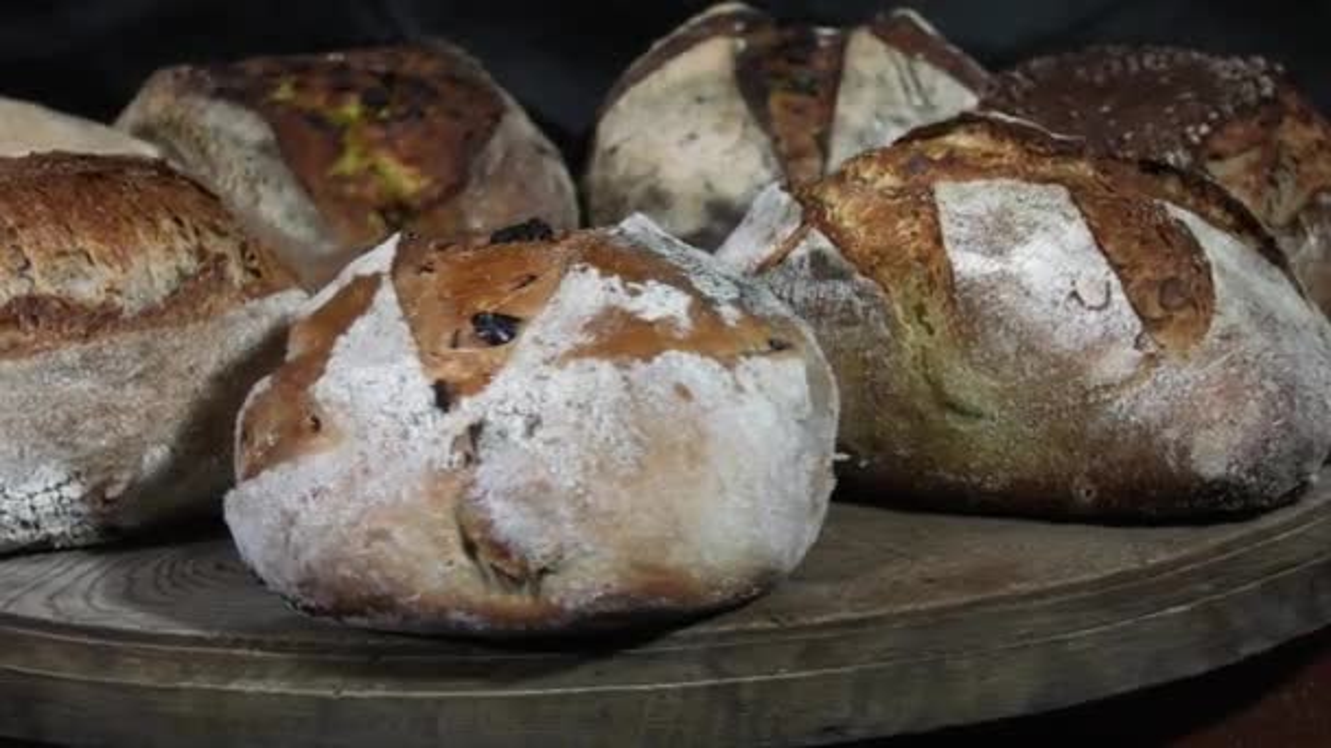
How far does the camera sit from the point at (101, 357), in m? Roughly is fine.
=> 1.11 meters
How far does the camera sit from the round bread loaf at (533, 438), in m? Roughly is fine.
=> 0.99 meters
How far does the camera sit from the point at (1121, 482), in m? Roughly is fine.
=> 1.12 meters
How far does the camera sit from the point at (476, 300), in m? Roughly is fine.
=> 1.04 meters
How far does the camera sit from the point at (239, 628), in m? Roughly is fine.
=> 1.02 meters
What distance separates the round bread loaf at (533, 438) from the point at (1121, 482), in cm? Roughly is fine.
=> 24 centimeters
